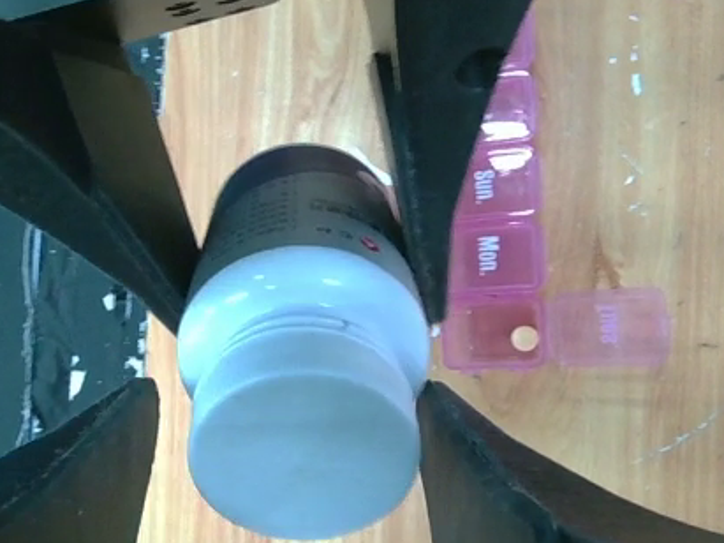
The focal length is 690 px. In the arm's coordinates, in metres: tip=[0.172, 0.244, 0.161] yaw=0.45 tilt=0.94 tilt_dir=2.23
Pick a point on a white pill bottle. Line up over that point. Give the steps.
White pill bottle: at (303, 327)
Spot straight below the gripper: (285, 399)
Error right in the image ~ 0.014 m
Error up in the image ~ 0.015 m
Image right, in the arm's axes = (cos(yaw), sin(yaw)) = (cos(0.45), sin(0.45)) = (0.900, 0.435)
Image up, in the arm's axes = (-sin(yaw), cos(yaw)) = (-0.435, 0.900)
Move = error right * image right + error up * image up = 0.014 * (0.900, 0.435) + 0.015 * (-0.435, 0.900) = (0.006, 0.020) m
New position = tip + move = (0.172, 0.244) + (0.006, 0.020) = (0.178, 0.264) m
Length of the move = sqrt(0.006**2 + 0.020**2) = 0.021 m
Lined up before moving (within 0.02 m)? 0.021 >= 0.02, so no
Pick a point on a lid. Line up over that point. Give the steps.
Lid: at (592, 327)
Spot straight below the gripper: (285, 399)
Error right in the image ~ 0.077 m
Error up in the image ~ 0.018 m
Image right, in the arm's axes = (cos(yaw), sin(yaw)) = (cos(0.45), sin(0.45)) = (0.900, 0.435)
Image up, in the arm's axes = (-sin(yaw), cos(yaw)) = (-0.435, 0.900)
Move = error right * image right + error up * image up = 0.077 * (0.900, 0.435) + 0.018 * (-0.435, 0.900) = (0.061, 0.050) m
New position = tip + move = (0.172, 0.244) + (0.061, 0.050) = (0.233, 0.294) m
Length of the move = sqrt(0.061**2 + 0.050**2) = 0.079 m
Lined up before moving (within 0.02 m)? 0.079 >= 0.02, so no
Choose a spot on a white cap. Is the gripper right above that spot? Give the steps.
White cap: at (303, 450)
Spot straight below the gripper: (285, 399)
Error right in the image ~ 0.015 m
Error up in the image ~ -0.004 m
Image right, in the arm's axes = (cos(yaw), sin(yaw)) = (cos(0.45), sin(0.45)) = (0.900, 0.435)
Image up, in the arm's axes = (-sin(yaw), cos(yaw)) = (-0.435, 0.900)
Move = error right * image right + error up * image up = 0.015 * (0.900, 0.435) + (-0.004) * (-0.435, 0.900) = (0.015, 0.003) m
New position = tip + move = (0.172, 0.244) + (0.015, 0.003) = (0.187, 0.247) m
Length of the move = sqrt(0.015**2 + 0.003**2) = 0.015 m
Lined up (within 0.02 m)? 0.015 < 0.02, so yes
